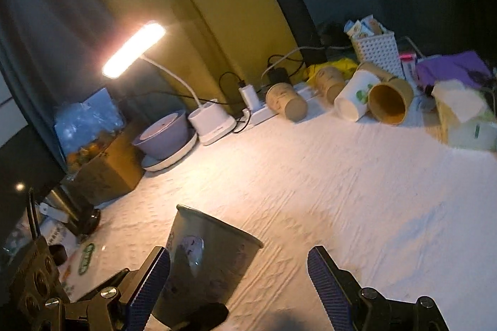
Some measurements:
To fit around the bowl at column 165, row 137, the fingers should spread 133 mm.
In this photo, of the brown paper cup at column 282, row 98 and the bowl at column 165, row 137, the more distant one is the bowl.
Looking at the white basket and the cardboard box at column 114, row 172, the one further back is the cardboard box.
